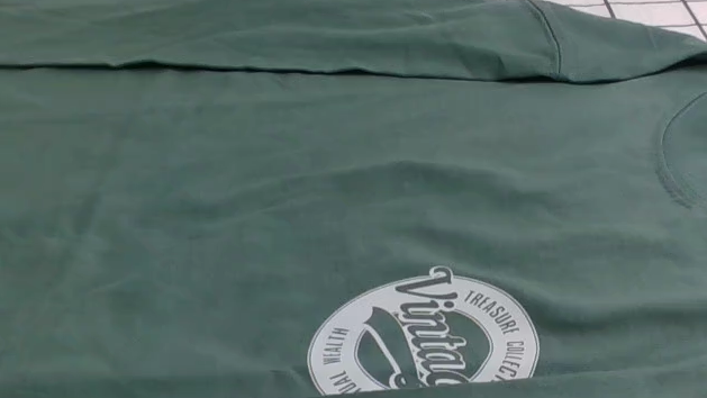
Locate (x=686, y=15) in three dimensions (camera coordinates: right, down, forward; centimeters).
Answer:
(19.9, -11.0, 60.1)

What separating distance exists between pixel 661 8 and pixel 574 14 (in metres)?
0.071

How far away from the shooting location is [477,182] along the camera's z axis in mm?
447

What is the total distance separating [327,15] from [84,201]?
0.191 m

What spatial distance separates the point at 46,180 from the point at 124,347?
0.133m

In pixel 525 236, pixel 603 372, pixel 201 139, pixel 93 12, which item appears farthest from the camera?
pixel 93 12

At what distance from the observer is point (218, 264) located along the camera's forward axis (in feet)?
1.365

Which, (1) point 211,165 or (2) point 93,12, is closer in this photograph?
(1) point 211,165

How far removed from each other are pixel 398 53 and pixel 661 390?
284 millimetres

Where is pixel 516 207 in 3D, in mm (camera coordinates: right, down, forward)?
(69, 3, 430)

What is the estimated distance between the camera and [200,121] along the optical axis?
1.686ft

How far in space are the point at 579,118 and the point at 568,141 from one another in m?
0.023

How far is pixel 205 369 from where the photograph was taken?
0.359m

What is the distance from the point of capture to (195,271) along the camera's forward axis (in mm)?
413

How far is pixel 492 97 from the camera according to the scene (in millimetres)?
519

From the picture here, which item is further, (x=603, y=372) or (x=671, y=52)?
(x=671, y=52)

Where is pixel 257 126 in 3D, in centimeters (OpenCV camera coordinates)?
(-4.6, -3.5, 50.9)

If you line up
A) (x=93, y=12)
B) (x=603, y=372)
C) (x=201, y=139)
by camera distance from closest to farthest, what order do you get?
(x=603, y=372) → (x=201, y=139) → (x=93, y=12)

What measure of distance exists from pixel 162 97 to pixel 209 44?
0.181 feet

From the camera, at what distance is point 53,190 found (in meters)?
0.471

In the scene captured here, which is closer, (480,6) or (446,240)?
(446,240)

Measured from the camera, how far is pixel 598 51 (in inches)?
21.78

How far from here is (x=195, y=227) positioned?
44.1 cm
